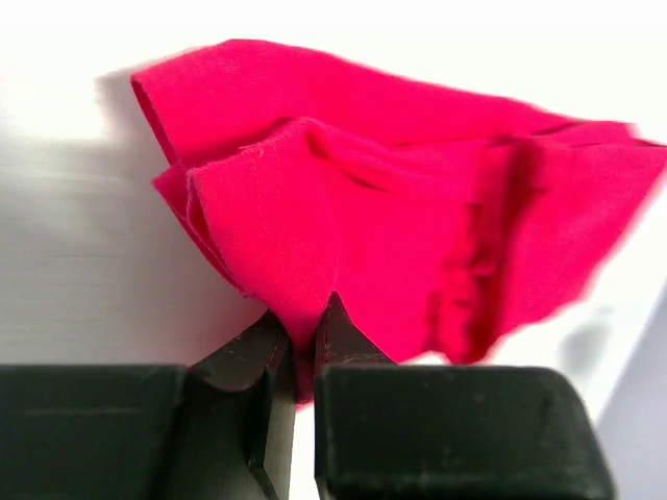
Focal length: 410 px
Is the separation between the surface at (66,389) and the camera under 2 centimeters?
Nope

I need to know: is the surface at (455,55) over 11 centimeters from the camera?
Yep

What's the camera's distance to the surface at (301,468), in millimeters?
258 millimeters

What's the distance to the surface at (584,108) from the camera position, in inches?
11.9 inches

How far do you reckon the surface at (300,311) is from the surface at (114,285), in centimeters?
7.7 centimeters

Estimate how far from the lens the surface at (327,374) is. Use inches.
1.4 inches

